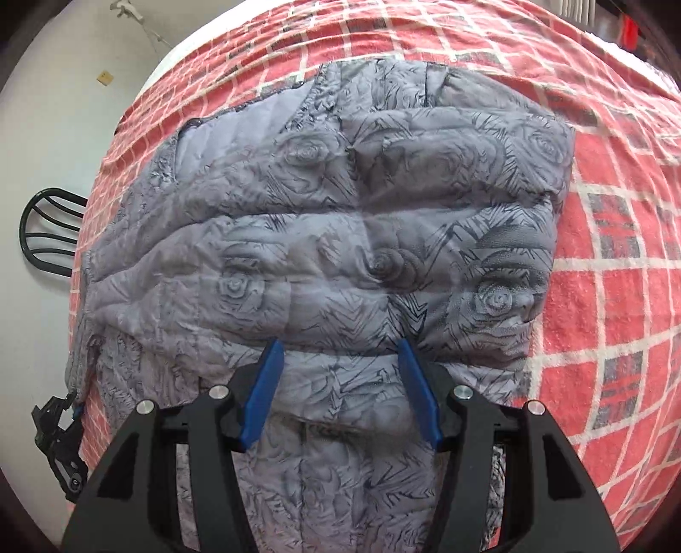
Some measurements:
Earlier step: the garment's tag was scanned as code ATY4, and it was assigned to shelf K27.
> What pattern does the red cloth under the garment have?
It has a checked pattern with pale lines crossing over the red.
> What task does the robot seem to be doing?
Folding a garment.
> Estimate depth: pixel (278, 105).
I'd estimate 18.1 cm.
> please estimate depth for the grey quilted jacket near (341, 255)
It's about 12.5 cm away.
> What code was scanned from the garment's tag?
The code scanned from the tag was ATY4.
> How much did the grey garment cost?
Can't tell from the photo.
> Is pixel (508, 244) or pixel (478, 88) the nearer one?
Pixel (508, 244) sits closer.
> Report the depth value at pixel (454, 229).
Maybe 10.8 cm.
